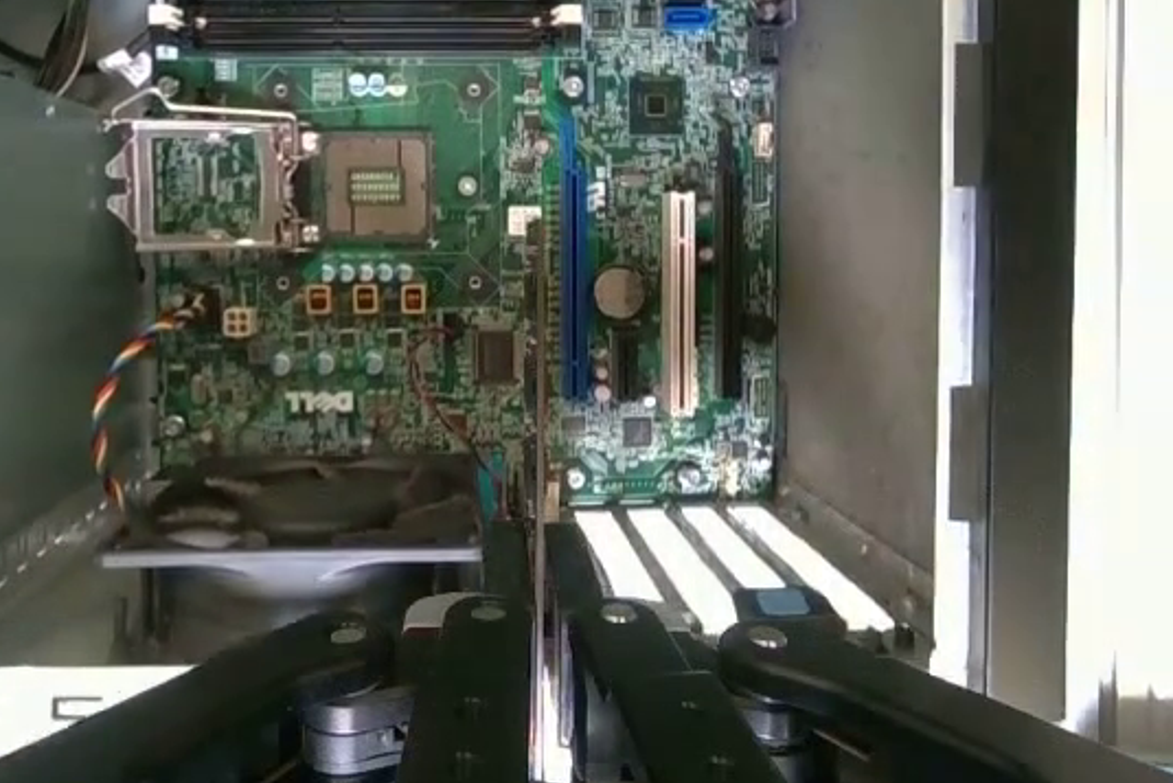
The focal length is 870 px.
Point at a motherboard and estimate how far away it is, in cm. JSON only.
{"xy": [454, 163], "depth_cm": 34.0}
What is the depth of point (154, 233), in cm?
31.6
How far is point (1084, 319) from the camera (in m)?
0.189
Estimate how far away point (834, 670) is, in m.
0.100
